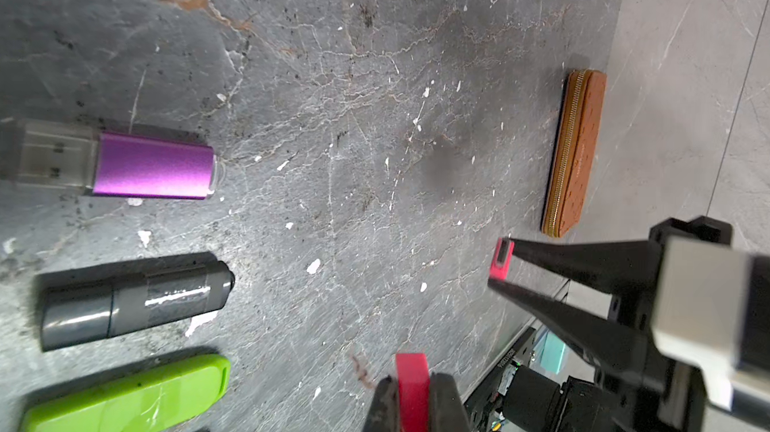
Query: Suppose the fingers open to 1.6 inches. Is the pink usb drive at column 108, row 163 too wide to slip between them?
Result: No.
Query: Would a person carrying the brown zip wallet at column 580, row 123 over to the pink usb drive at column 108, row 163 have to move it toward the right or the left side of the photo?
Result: left
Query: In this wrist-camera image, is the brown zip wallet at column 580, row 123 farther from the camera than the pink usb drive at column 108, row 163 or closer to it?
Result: farther
